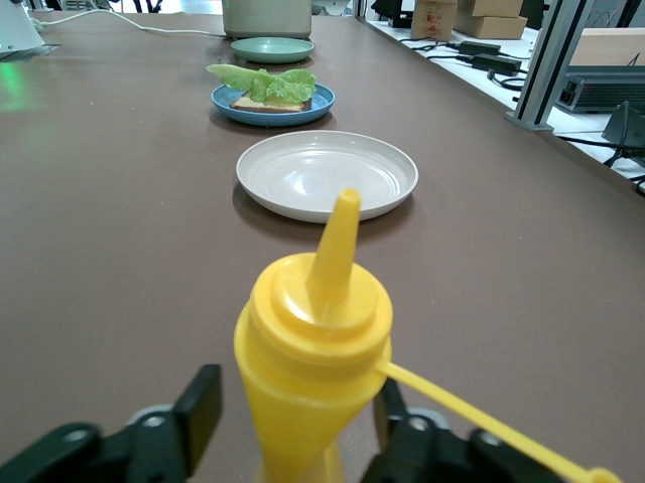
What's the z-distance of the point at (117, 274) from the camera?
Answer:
roughly 0.316 m
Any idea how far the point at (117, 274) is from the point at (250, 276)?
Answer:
roughly 0.108 m
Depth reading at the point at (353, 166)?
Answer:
roughly 0.469 m
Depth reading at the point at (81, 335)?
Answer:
roughly 0.266 m
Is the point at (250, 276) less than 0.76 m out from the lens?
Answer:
yes
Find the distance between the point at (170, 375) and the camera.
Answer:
roughly 0.244 m
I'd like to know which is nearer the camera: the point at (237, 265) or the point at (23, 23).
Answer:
the point at (237, 265)
